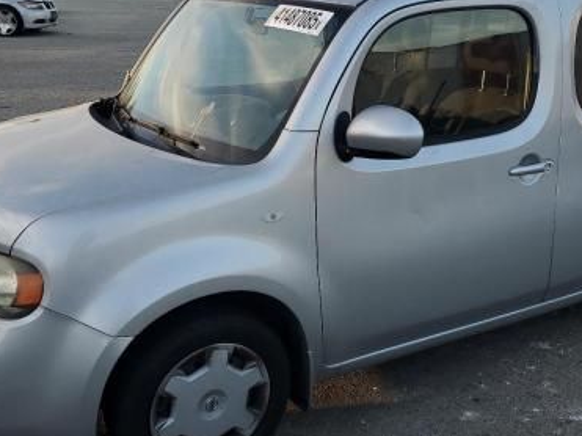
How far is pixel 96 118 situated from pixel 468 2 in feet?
5.45

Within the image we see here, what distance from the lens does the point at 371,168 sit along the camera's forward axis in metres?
3.11

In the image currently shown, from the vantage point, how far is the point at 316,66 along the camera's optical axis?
309cm

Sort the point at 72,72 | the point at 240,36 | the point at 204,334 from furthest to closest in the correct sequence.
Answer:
1. the point at 72,72
2. the point at 240,36
3. the point at 204,334

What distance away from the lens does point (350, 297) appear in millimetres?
3176

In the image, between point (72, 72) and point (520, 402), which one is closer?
point (520, 402)

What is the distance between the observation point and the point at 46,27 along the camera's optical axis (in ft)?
64.7

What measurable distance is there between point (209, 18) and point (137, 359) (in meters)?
1.64

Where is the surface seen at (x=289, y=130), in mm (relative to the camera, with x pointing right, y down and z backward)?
(-5, -306, -2996)

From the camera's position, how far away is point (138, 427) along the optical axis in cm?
285

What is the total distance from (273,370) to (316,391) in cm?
75

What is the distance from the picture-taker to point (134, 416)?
2.82 metres

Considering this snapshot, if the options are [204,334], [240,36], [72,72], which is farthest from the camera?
[72,72]

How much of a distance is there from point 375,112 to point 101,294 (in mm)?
1120

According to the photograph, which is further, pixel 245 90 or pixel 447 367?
pixel 447 367

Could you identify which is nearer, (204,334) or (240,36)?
(204,334)

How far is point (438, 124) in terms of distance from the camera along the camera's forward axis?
3333mm

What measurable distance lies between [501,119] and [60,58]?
1248cm

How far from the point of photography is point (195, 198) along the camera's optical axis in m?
2.81

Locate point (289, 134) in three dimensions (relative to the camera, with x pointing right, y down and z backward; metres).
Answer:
(0.00, -0.29, -2.99)

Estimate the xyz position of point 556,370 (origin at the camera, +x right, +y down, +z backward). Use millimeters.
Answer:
(1265, 730, -3978)

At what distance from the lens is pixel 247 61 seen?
133 inches

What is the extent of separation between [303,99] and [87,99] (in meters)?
8.09
